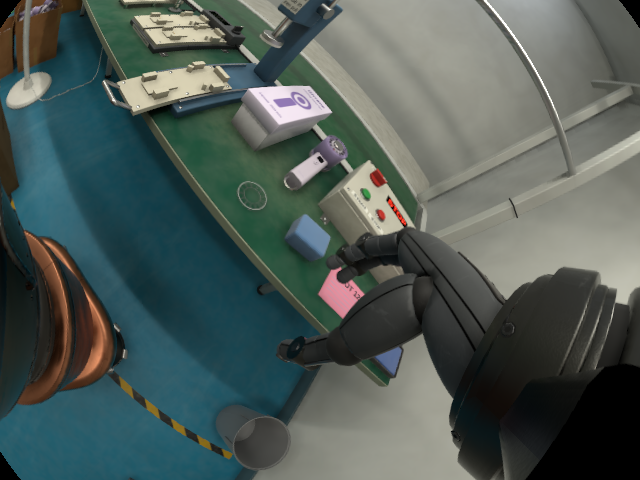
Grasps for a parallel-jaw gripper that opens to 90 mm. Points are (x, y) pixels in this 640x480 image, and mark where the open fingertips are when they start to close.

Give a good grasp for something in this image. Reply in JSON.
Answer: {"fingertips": [[299, 158], [316, 180]]}

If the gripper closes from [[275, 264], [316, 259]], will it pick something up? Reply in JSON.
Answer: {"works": false, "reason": "slips"}

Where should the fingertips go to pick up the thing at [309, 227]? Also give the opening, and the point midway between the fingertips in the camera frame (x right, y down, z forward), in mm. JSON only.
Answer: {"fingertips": [[283, 223], [321, 260]], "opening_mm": 85, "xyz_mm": [-27, 4, 360]}

